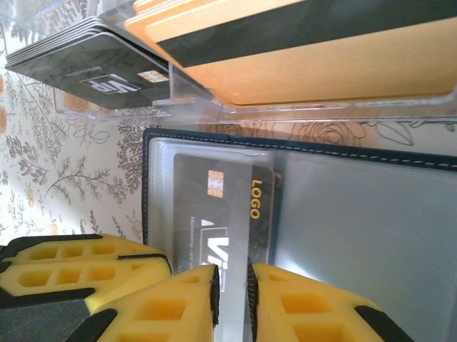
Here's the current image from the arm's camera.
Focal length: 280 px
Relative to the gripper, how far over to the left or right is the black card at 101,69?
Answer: left 5.4 cm
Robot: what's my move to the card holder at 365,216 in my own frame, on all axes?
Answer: right 4.6 cm, up 1.7 cm, forward 1.0 cm
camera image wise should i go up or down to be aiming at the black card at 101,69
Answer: up
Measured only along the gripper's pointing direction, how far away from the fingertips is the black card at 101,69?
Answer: 5.2 cm
